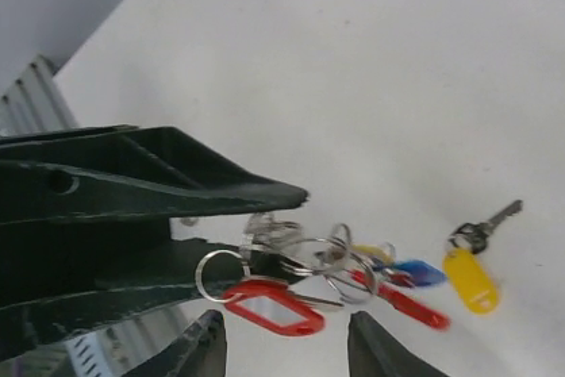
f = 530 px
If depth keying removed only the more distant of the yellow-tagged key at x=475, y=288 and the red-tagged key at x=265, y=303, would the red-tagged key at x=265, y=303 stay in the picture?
yes
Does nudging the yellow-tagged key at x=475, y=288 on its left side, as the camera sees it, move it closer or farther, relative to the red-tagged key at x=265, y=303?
farther
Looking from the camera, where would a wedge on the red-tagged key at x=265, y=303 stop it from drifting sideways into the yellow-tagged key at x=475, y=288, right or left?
right
